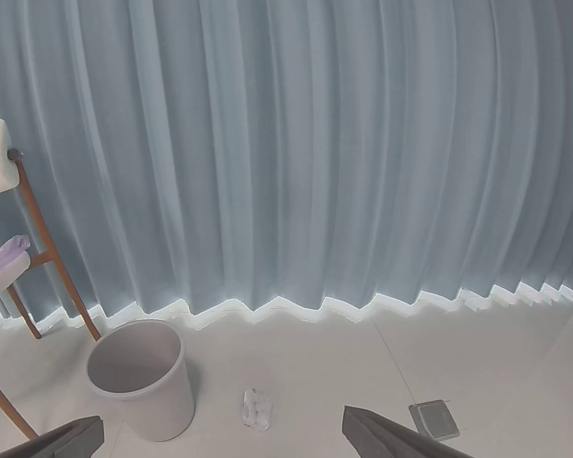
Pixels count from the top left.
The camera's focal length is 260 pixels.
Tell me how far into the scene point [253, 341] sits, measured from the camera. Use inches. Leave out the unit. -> 30
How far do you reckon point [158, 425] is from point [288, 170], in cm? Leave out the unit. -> 75
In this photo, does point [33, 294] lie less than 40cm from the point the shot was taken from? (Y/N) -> N.
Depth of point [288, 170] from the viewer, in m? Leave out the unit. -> 0.79
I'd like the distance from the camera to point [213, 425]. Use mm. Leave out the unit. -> 485
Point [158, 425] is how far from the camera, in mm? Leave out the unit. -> 398
